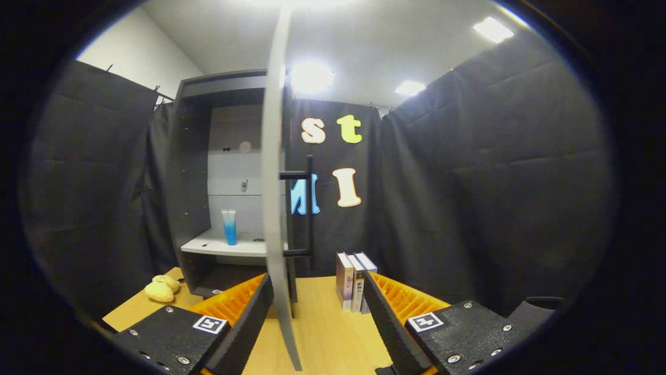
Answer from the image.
(1) Give the pixel coordinates of any cabinet shelf.
Solution: (225, 246)
